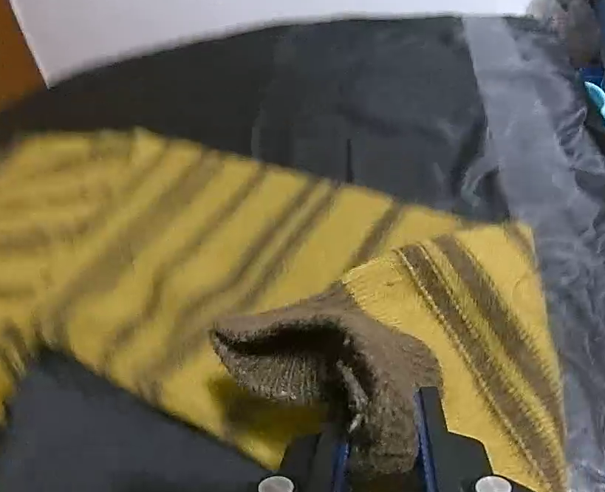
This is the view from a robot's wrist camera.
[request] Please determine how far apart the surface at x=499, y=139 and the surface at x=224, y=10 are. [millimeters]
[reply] roughly 1444 millimeters
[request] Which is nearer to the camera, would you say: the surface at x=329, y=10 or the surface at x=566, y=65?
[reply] the surface at x=566, y=65
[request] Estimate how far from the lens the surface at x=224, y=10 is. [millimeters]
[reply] roughly 1431 millimeters
